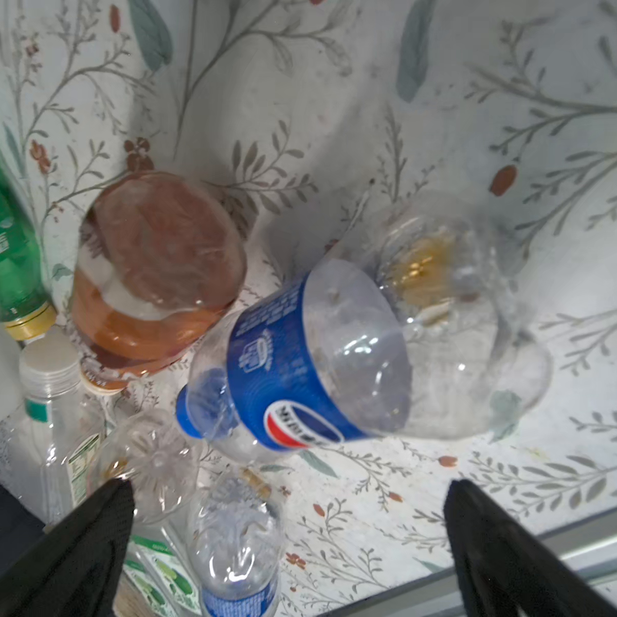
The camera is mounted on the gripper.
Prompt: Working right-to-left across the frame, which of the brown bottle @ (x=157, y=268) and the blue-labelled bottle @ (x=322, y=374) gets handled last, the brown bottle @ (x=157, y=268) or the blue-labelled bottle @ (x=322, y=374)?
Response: The brown bottle

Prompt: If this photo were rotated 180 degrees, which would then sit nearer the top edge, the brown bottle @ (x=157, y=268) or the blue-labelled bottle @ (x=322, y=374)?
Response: The blue-labelled bottle

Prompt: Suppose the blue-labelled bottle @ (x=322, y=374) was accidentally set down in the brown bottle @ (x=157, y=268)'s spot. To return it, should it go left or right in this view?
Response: Right

